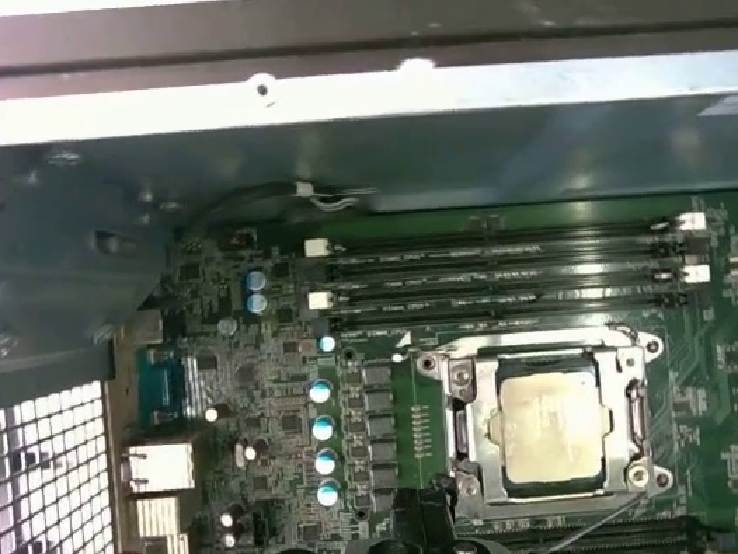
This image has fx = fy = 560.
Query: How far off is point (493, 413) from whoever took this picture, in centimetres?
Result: Point (493, 413) sits about 22.1 centimetres away.
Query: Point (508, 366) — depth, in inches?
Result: Somewhere near 8.8 inches.
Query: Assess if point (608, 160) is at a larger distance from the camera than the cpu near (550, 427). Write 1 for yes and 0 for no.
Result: 0
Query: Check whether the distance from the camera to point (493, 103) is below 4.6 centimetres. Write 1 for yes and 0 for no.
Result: 0
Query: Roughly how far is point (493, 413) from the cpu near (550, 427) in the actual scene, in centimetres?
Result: It's about 2.4 centimetres.
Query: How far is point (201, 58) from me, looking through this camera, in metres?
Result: The camera is 0.085 metres from point (201, 58).
